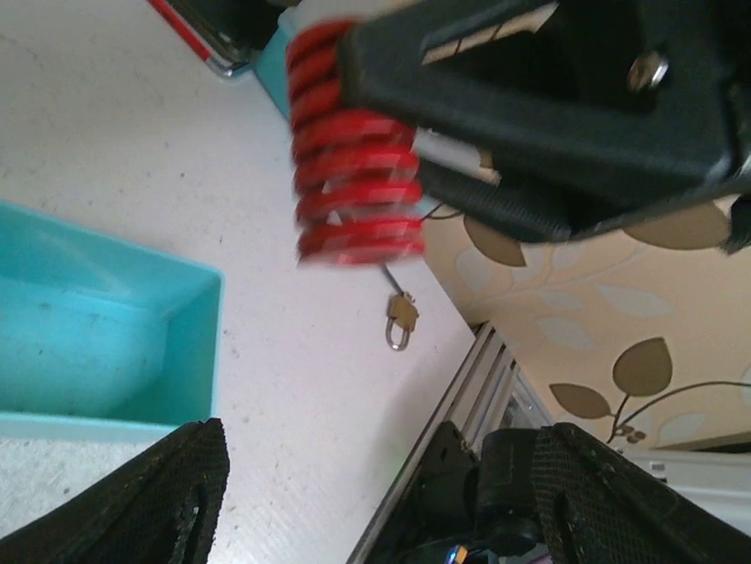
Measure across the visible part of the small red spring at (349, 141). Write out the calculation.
Actual size ≈ 2.6 cm
Edge pixels: (293, 145), (413, 138)
Apparent size = √((413 - 293)² + (145 - 138)²) = 120 px
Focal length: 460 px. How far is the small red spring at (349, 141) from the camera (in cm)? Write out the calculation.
Distance = focal length · actual size / apparent size = 460 · 2.6 / 120 = 10.0 cm
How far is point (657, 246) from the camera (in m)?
0.531
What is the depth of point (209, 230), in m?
0.405
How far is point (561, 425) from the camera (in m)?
0.084
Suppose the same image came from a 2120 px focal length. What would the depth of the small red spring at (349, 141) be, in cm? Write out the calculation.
Distance = focal length · actual size / apparent size = 2120 · 2.6 / 120 = 45.9 cm
